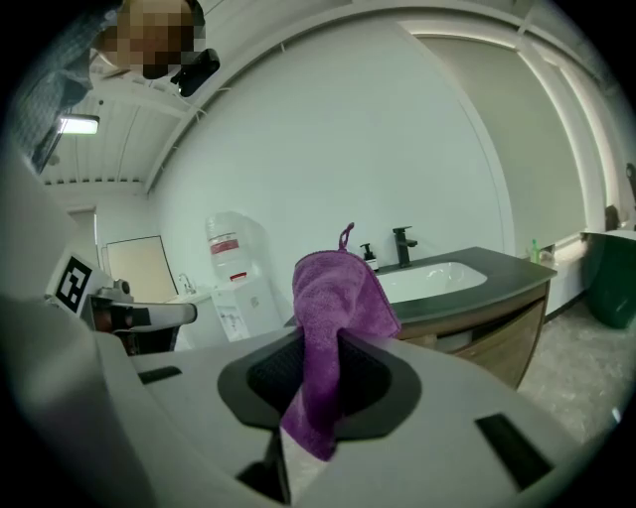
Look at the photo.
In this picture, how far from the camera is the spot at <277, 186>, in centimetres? Close to 89.3 centimetres.
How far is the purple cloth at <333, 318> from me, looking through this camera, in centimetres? Looks like 9.6 centimetres.
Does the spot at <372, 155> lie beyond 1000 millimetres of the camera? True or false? False
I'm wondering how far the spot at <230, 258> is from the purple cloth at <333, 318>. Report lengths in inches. It's about 37.8 inches.
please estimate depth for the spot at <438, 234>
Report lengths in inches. It's about 24.7 inches away.
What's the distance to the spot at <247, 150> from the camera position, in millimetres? About 937 millimetres.
